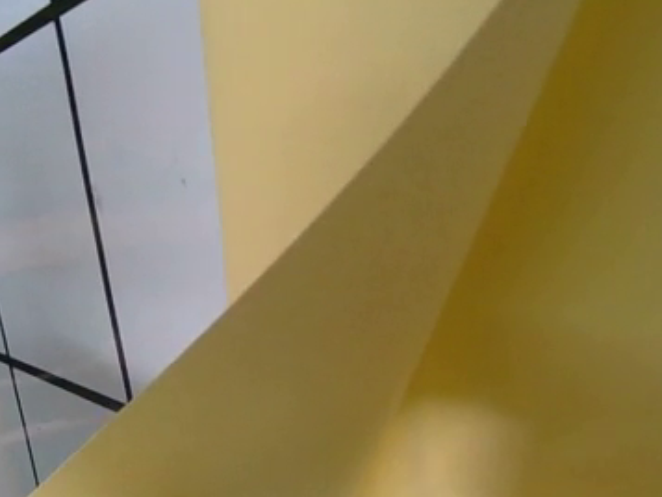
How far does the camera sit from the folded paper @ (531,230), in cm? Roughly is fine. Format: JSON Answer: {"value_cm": 9}
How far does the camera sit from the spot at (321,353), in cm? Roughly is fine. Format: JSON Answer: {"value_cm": 10}
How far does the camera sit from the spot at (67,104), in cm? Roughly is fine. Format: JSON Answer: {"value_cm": 18}
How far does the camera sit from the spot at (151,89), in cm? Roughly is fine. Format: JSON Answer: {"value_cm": 15}
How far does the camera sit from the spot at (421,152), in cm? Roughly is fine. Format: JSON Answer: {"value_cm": 9}
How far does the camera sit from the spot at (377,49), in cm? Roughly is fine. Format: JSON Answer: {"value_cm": 10}
